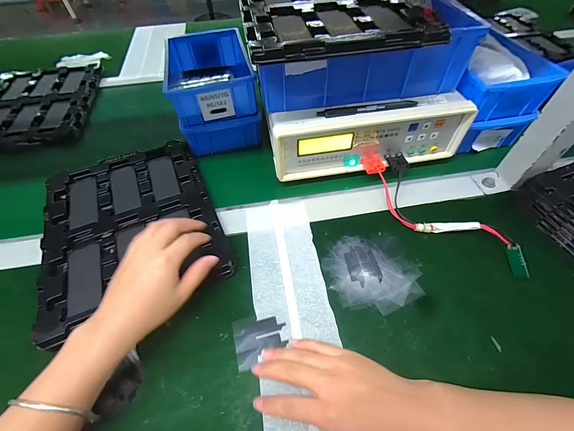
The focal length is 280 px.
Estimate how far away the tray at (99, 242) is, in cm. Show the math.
Edge pixels: (31, 333), (231, 252)
Real span across the view ≈ 30.2 cm
Span in pixels = sqrt((231 - 31)^2 + (333 - 252)^2) = 216 px
Depth = focal length * real span / span in pixels = 280 * 30.2 / 216 = 39.1 cm
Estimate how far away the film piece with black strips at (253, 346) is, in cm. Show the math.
Edge pixels: (250, 318), (250, 371)
Real span across the view ≈ 5.8 cm
Span in pixels = 371 - 318 = 53 px
Depth = focal length * real span / span in pixels = 280 * 5.8 / 53 = 30.6 cm
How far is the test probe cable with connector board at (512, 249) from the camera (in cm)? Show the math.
Edge pixels: (363, 168), (529, 277)
Real span across the view ≈ 27.3 cm
Span in pixels = sqrt((529 - 363)^2 + (277 - 168)^2) = 199 px
Depth = focal length * real span / span in pixels = 280 * 27.3 / 199 = 38.4 cm
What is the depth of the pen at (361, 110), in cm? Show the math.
Edge pixels: (316, 114), (417, 101)
Real span across the view ≈ 14.0 cm
Span in pixels = sqrt((417 - 316)^2 + (114 - 101)^2) = 102 px
Depth = focal length * real span / span in pixels = 280 * 14.0 / 102 = 38.4 cm
